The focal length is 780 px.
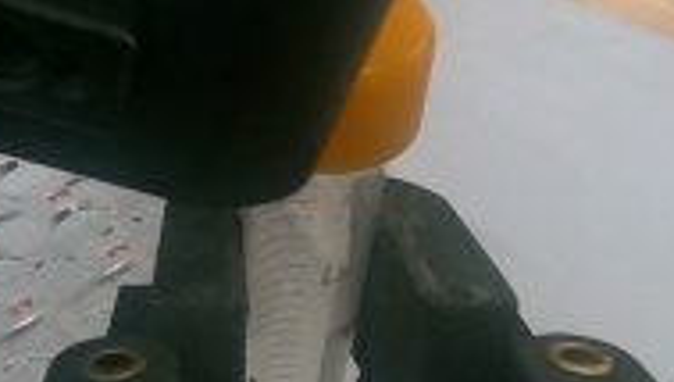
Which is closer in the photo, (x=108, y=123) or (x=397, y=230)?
(x=108, y=123)

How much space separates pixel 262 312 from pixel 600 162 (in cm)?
25.1

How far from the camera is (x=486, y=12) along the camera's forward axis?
1.314 feet

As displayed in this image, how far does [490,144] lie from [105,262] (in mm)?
194

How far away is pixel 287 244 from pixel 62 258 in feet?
0.31

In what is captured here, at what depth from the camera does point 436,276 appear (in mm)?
81

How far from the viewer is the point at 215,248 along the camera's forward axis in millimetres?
85

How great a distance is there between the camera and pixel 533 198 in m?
0.30

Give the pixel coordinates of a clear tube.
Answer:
[297,362]

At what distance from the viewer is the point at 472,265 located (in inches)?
3.30

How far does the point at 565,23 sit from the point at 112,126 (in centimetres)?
37.0

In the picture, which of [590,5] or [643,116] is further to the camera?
[590,5]

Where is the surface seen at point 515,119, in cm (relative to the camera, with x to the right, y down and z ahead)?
(7.2, -2.9, 33.4)

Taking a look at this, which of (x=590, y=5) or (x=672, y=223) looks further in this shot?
(x=590, y=5)

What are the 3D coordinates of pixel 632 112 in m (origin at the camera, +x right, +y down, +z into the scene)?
(0.121, -0.032, 0.342)

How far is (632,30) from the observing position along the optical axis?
39.5 cm

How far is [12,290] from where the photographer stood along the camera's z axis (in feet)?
0.51

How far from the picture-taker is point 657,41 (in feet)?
1.28
